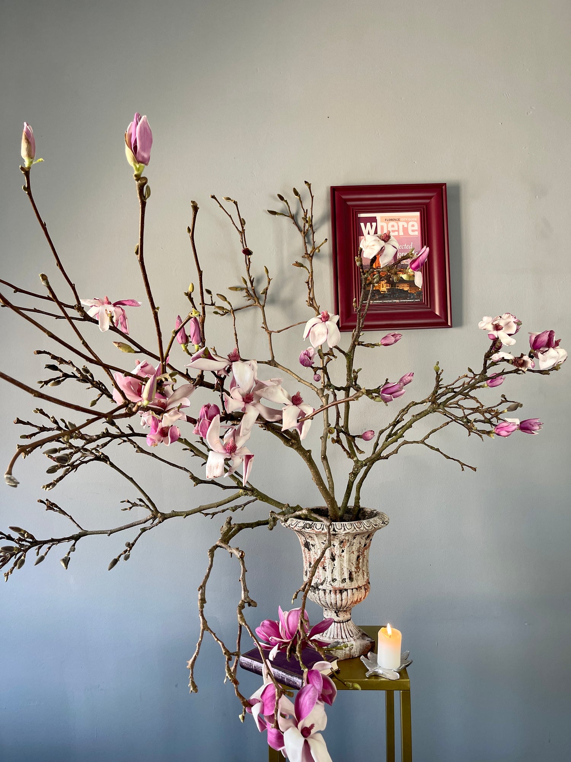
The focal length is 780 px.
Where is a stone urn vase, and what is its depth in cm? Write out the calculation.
Location: (339, 573)
Edges: (335, 522), (345, 657)
Size in pixels = sqrt((345 - 335)**2 + (657 - 522)**2) = 135 px
Physical size ~ 30.0 cm
Distance from the camera = focal length * physical size / size in pixels = 780 * 30.0 / 135 = 173.3 cm
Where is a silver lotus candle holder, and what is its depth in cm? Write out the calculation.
Location: (383, 669)
Edges: (365, 666), (412, 662)
Size in pixels = sqrt((412 - 365)**2 + (666 - 662)**2) = 47 px
Physical size ~ 10.3 cm
Distance from the camera = focal length * physical size / size in pixels = 780 * 10.3 / 47 = 170.9 cm
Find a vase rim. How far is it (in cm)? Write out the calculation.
Location: (341, 526)
Edges: (284, 525), (387, 521)
Size in pixels = sqrt((387 - 284)**2 + (525 - 521)**2) = 103 px
Physical size ~ 22.6 cm
Distance from the camera = focal length * physical size / size in pixels = 780 * 22.6 / 103 = 171.1 cm
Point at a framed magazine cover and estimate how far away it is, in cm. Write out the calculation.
Location: (399, 237)
Edges: (380, 186), (405, 327)
Size in pixels = sqrt((405 - 380)**2 + (327 - 186)**2) = 143 px
Physical size ~ 39.3 cm
Distance from the camera = focal length * physical size / size in pixels = 780 * 39.3 / 143 = 214.4 cm
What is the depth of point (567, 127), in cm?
217.8
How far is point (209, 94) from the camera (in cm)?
216.7
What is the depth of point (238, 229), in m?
2.144
